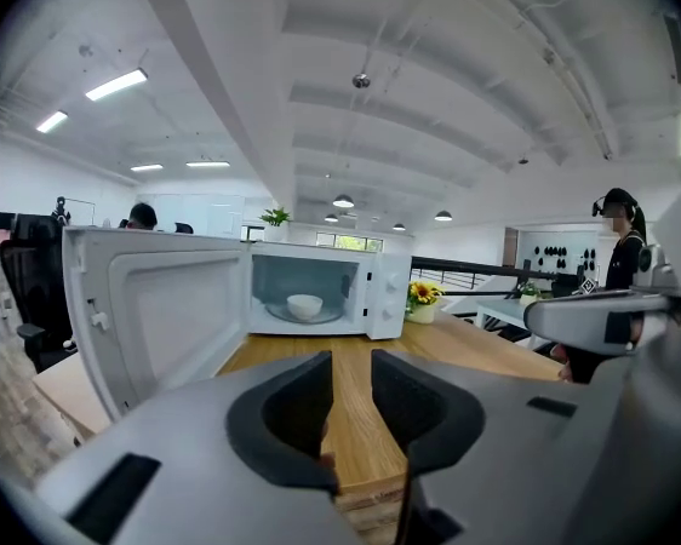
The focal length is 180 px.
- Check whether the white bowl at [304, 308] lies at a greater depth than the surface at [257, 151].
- No.
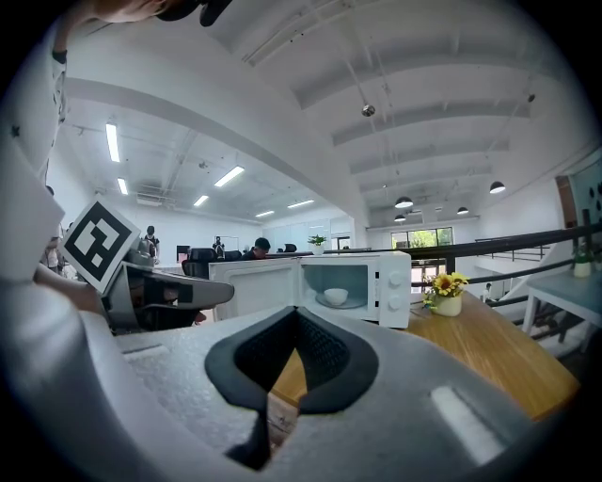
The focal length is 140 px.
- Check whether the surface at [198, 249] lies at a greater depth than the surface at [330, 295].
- Yes.
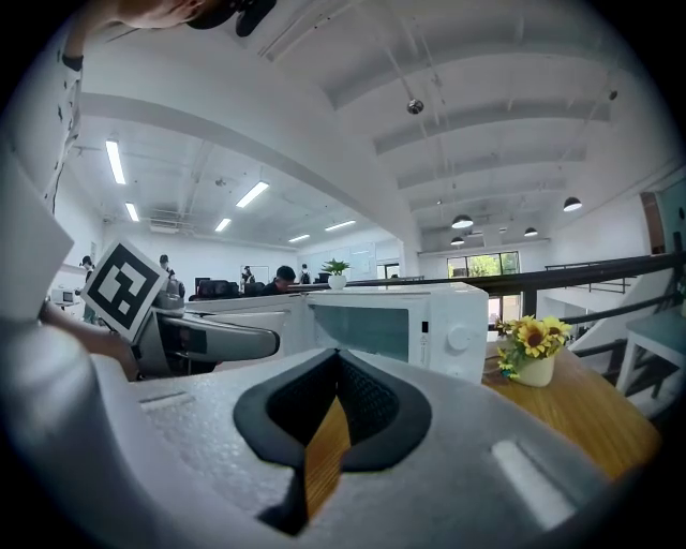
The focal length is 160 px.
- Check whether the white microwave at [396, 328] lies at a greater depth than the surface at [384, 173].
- No.
